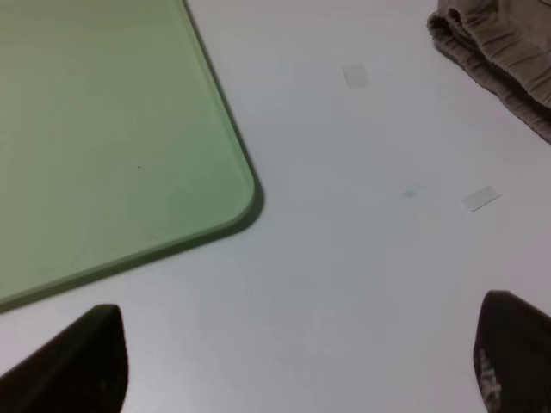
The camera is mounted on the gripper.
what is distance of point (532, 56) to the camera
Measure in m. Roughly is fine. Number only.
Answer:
0.41
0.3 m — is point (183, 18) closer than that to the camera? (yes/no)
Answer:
no
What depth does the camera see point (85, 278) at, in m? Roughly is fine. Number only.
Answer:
0.39
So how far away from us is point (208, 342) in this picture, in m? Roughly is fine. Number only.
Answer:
0.36
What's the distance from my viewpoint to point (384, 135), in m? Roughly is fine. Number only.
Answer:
0.44
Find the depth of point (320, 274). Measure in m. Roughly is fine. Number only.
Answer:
0.38
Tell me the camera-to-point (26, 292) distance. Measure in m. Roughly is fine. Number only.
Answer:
0.38
